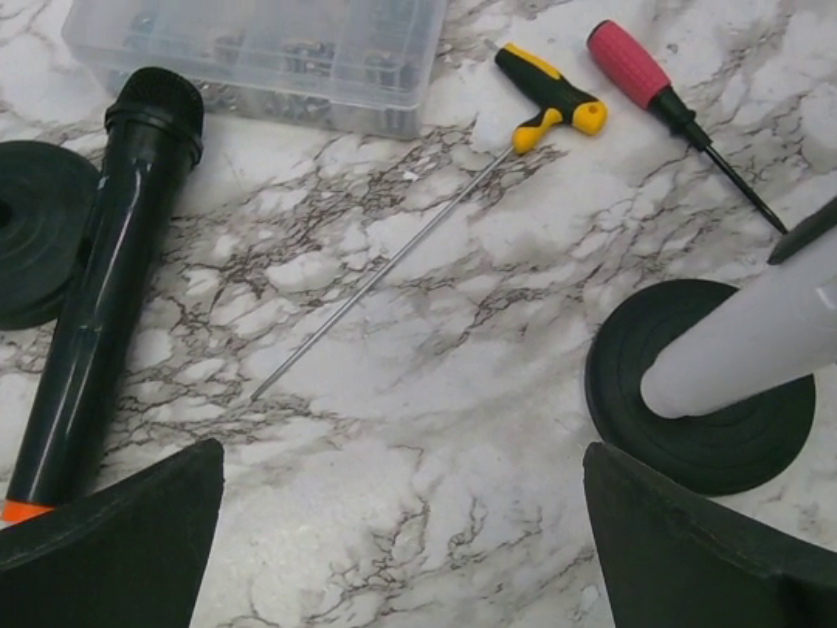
In this image, the red screwdriver at pixel (626, 62) sits on the gripper's right.
To reach the black round-based mic holder at pixel (2, 264), the hand has to go left.
The approach depth from the fingertips to the yellow screwdriver at pixel (564, 104) is about 261 mm.
